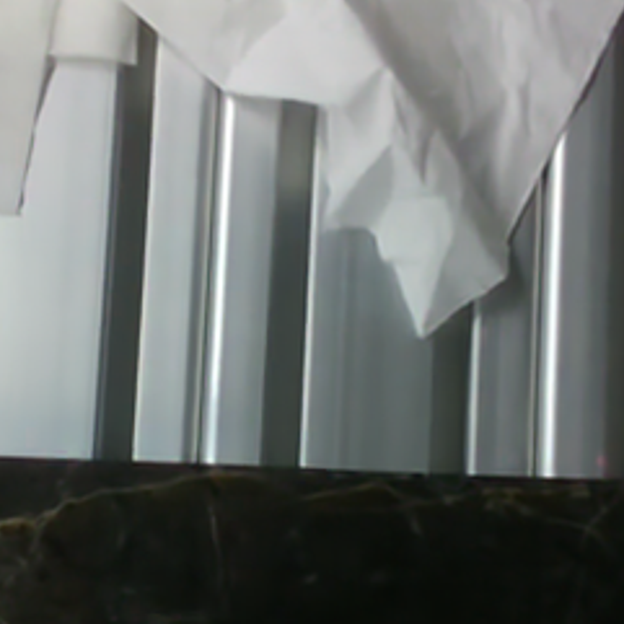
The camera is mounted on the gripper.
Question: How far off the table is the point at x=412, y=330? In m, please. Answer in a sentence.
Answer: Relative to the table, the height of the point at x=412, y=330 is 0.000 meters.

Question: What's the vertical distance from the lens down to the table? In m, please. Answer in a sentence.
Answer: The lens's height over the table is 0.273 meters.

